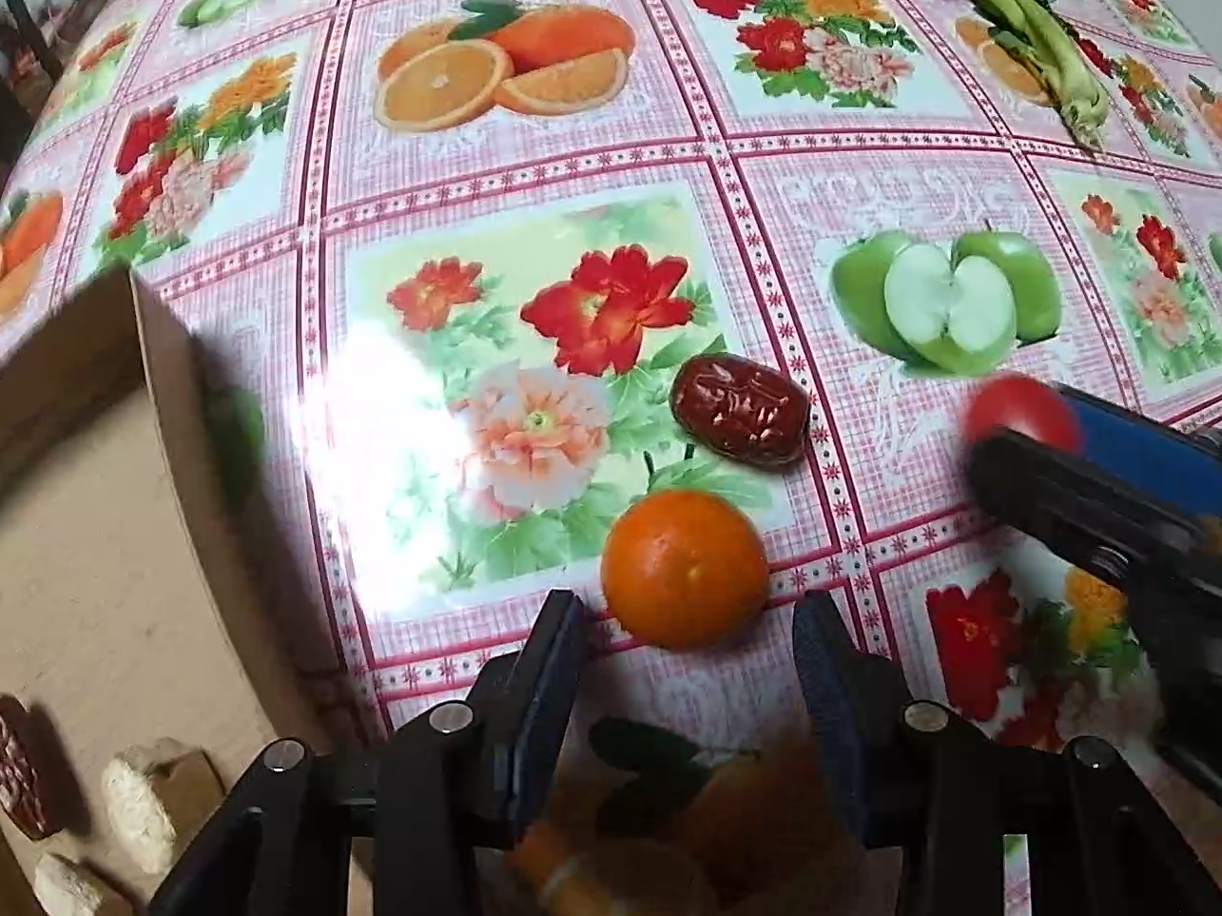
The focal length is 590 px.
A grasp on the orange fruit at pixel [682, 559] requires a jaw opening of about 33 mm.
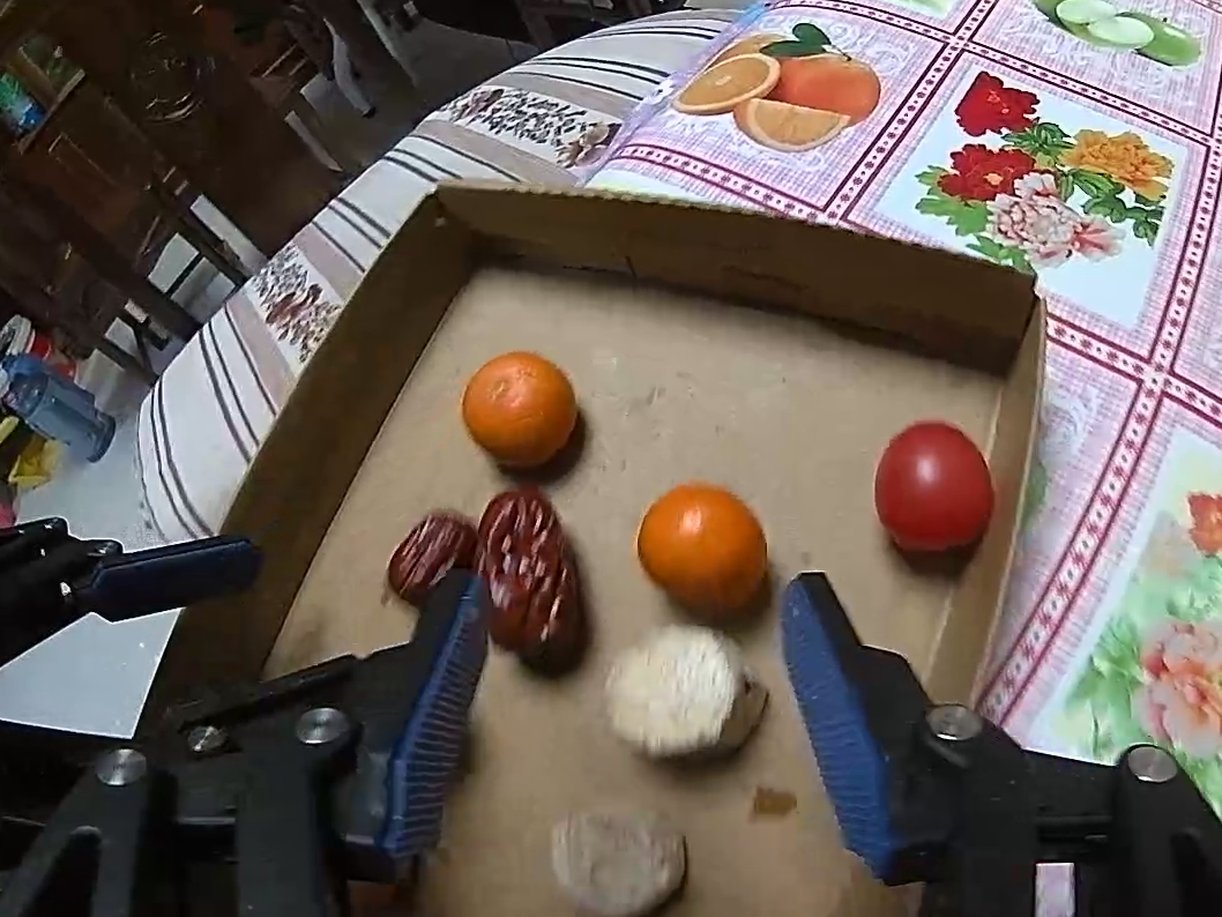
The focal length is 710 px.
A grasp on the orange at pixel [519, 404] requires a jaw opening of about 33 mm.
